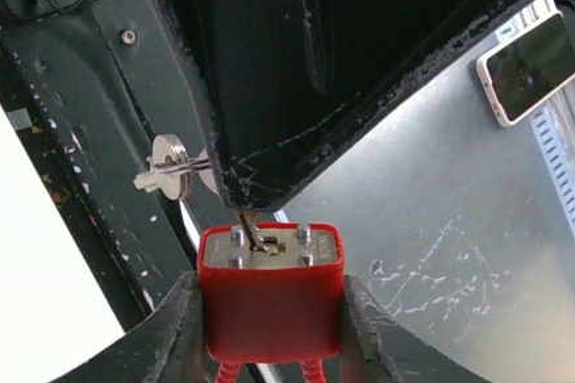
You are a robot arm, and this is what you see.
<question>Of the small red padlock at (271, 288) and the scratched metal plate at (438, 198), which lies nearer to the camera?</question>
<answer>The small red padlock.</answer>
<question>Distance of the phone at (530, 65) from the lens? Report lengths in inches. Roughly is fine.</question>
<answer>24 inches.</answer>
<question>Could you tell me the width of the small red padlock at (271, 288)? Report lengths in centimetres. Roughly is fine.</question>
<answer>3 centimetres.</answer>
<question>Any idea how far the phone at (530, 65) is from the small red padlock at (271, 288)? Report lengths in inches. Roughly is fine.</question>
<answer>23 inches.</answer>
